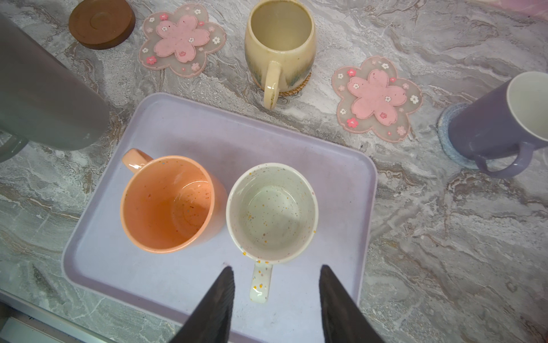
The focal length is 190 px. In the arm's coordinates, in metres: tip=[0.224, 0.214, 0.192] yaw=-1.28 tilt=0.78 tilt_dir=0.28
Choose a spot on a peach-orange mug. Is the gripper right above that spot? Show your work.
Peach-orange mug: pixel (174, 197)
Going straight down, the gripper lands at: (274, 258)
Gap right in the image: about -0.138 m
Gap up in the image: about 0.065 m
Image right, in the arm's axes = (cos(yaw), sin(yaw)) = (cos(-1.28), sin(-1.28)) = (0.287, -0.958)
Image up, in the arm's axes = (-sin(yaw), cos(yaw)) = (0.958, 0.287)
Move = gap right * image right + gap up * image up = -0.138 * (0.287, -0.958) + 0.065 * (0.958, 0.287) = (0.023, 0.151) m
New position = tip + move = (0.224, 0.214) + (0.023, 0.151) = (0.247, 0.365) m
Length of the move = sqrt(0.023^2 + 0.151^2) = 0.153 m
Lined up (within 0.02 m)? 0.153 >= 0.02, so no
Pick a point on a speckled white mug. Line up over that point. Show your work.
Speckled white mug: pixel (273, 203)
Going straight down, the gripper lands at: (274, 258)
Gap right in the image: about -0.002 m
Gap up in the image: about 0.060 m
Image right, in the arm's axes = (cos(yaw), sin(yaw)) = (cos(-1.28), sin(-1.28)) = (0.287, -0.958)
Image up, in the arm's axes = (-sin(yaw), cos(yaw)) = (0.958, 0.287)
Move = gap right * image right + gap up * image up = -0.002 * (0.287, -0.958) + 0.060 * (0.958, 0.287) = (0.057, 0.019) m
New position = tip + move = (0.224, 0.214) + (0.057, 0.019) = (0.281, 0.233) m
Length of the move = sqrt(0.057^2 + 0.019^2) = 0.060 m
Lined up to begin with (within 0.02 m)? 0.060 >= 0.02, so no
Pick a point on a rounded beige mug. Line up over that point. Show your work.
Rounded beige mug: pixel (280, 31)
Going straight down, the gripper lands at: (274, 258)
Gap right in the image: about 0.007 m
Gap up in the image: about 0.286 m
Image right, in the arm's axes = (cos(yaw), sin(yaw)) = (cos(-1.28), sin(-1.28)) = (0.287, -0.958)
Image up, in the arm's axes = (-sin(yaw), cos(yaw)) = (0.958, 0.287)
Move = gap right * image right + gap up * image up = 0.007 * (0.287, -0.958) + 0.286 * (0.958, 0.287) = (0.276, 0.075) m
New position = tip + move = (0.224, 0.214) + (0.276, 0.075) = (0.500, 0.289) m
Length of the move = sqrt(0.276^2 + 0.075^2) = 0.286 m
Lined up to begin with (within 0.02 m)? 0.286 >= 0.02, so no
